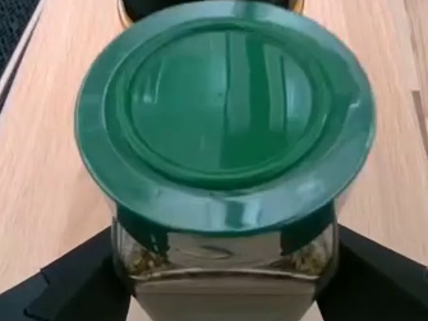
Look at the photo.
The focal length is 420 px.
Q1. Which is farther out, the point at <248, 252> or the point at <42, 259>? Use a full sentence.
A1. Between the point at <248, 252> and the point at <42, 259>, the one lying at greater depth is the point at <42, 259>.

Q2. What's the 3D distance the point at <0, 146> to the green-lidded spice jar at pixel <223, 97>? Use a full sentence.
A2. The Euclidean distance from the point at <0, 146> to the green-lidded spice jar at pixel <223, 97> measures 6.2 in.

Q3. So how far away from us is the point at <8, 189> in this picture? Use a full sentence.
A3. The photo places the point at <8, 189> at a depth of 6.9 in.

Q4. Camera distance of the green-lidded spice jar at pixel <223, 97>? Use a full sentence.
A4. The scene depth at the green-lidded spice jar at pixel <223, 97> is 2.6 in.

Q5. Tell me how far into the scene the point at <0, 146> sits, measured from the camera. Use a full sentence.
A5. From where the picture was taken, the point at <0, 146> is about 7.4 in away.

